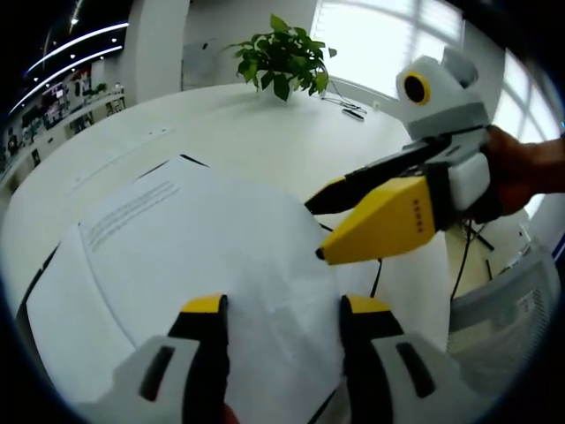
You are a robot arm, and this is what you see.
Range to point x=329, y=285? Answer: 5 in
camera distance: point x=146, y=204 less than point x=302, y=291? Return a boolean. Answer: False
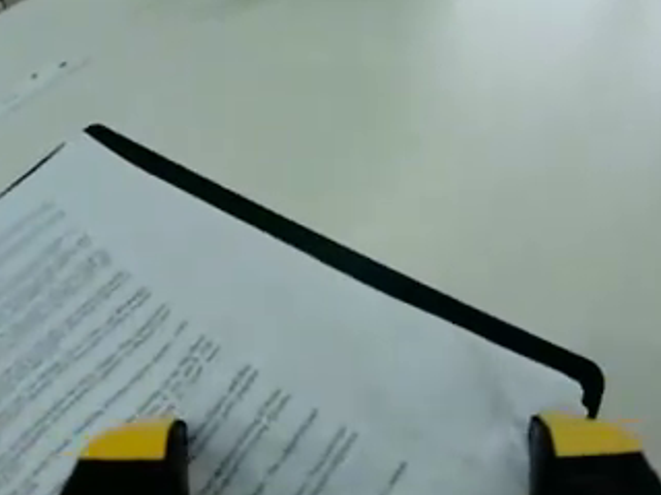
Range to point x=447, y=454? Answer: 5 in
camera distance: point x=573, y=399 less than point x=571, y=314? Return a boolean. Answer: True
